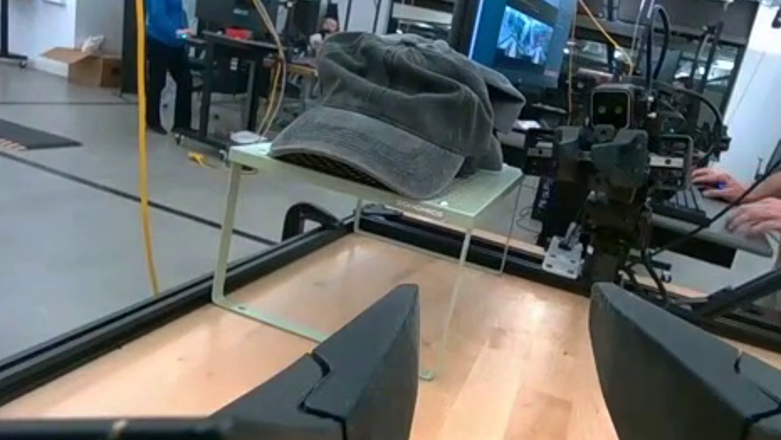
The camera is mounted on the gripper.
I need to know whether the hat @ (402,118) is less than 70 cm from the hand's fingertips. Answer yes or no.
Answer:
yes
